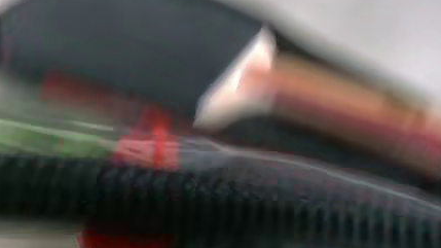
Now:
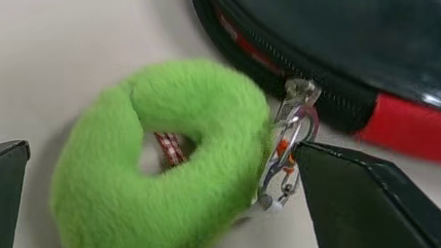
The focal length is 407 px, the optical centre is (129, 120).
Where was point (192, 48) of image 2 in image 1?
out of view
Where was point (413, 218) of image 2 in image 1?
on the gripper
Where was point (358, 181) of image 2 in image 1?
on the gripper
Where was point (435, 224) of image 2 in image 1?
on the gripper
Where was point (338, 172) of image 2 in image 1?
on the gripper
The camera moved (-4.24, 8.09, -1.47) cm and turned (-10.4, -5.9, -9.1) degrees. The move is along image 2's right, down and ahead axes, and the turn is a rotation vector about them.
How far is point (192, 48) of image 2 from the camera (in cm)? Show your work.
Same point in image 1: out of view, so can't triangulate
Depth: about 17.2 cm
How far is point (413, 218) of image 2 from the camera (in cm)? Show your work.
Same point in image 1: it moves with the camera, so can't triangulate
Depth: about 6.4 cm
